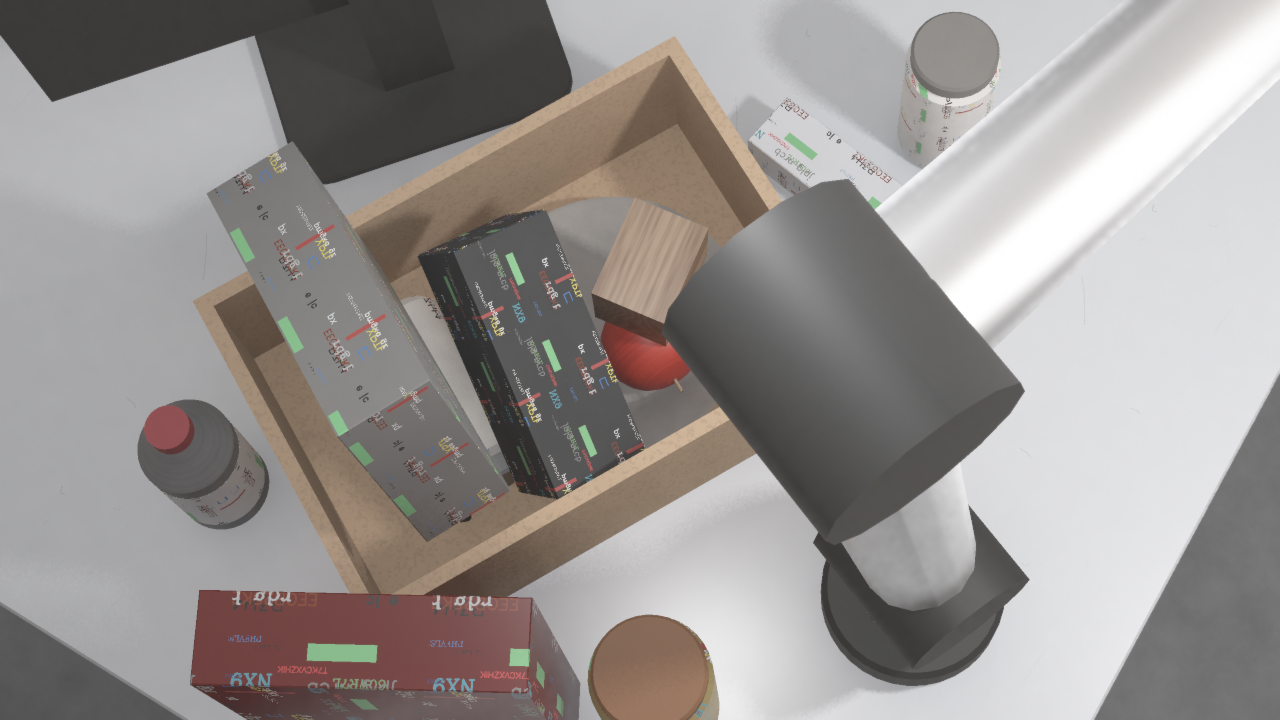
distance from camera to the bottle at (203, 464) in feet? Roughly is fine.
5 ft.
If I'm looking through this camera, how far away is the jar at (652, 672) in feet? Roughly is fine.
4 ft.
distance the jar at (652, 672) and pixel (373, 310)
[feet] Roughly is fine.
1 ft.
Please estimate how far the box at (356, 343) lies from pixel (152, 390). [feet] Roughly is fine.
1 ft.
How far is the box at (356, 343) from where the picture was taken in feet? Roughly is fine.
4 ft.
Guess how far pixel (829, 549) is from the lens. [feet] Roughly is fine.
4 ft.
